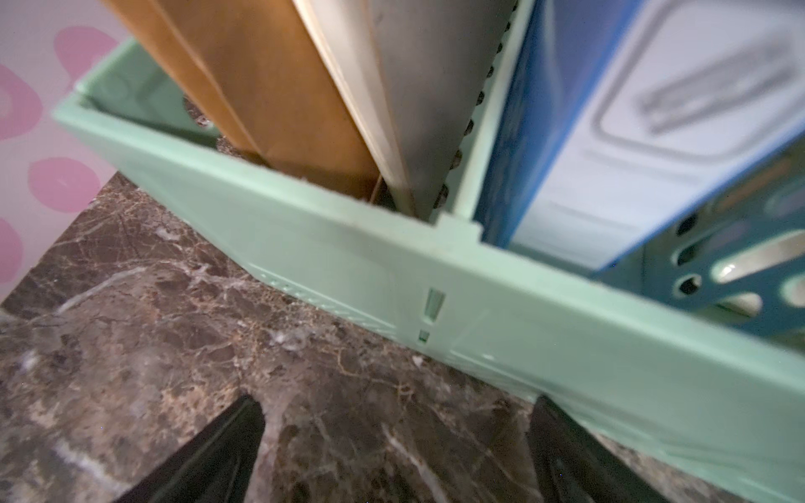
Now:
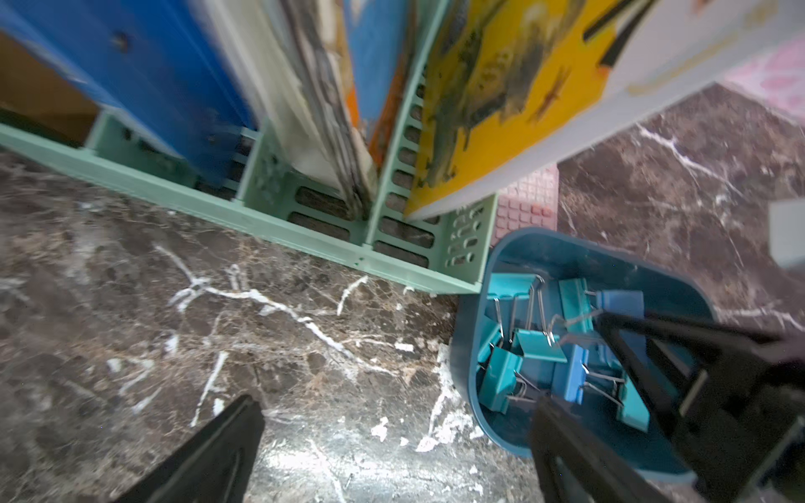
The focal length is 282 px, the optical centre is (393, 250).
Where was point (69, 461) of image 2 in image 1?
out of view
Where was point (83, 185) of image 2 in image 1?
[280, 299]
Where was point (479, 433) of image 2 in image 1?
out of view
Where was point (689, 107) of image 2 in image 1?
out of view
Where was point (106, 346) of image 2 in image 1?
out of view
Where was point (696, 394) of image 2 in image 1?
out of view
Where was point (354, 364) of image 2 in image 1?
out of view
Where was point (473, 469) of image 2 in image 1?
out of view
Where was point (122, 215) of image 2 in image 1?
[333, 360]
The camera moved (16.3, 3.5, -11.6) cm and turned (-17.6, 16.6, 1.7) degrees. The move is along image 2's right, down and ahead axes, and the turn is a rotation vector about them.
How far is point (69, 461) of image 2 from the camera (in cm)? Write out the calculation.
Same point in image 1: out of view, so can't triangulate
Estimated depth: about 20.3 cm
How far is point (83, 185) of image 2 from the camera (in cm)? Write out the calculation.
Same point in image 1: (280, 299)
Lens distortion: small
Corrected for the turn = (280, 299) rotated by (17.6, -16.6, -1.7) degrees = (171, 217)
Shift in x = 171 - 83 = 88 px
Pixels from centre = 171 - 393 = -222 px
Depth = (focal length * move right - pixels from centre * move ahead) / shift = (282 * 16.3 - (-222) * (-11.6)) / 88 = (4596.6 - 2575.2) / 88 = 2021.4 / 88 = 23.0 cm
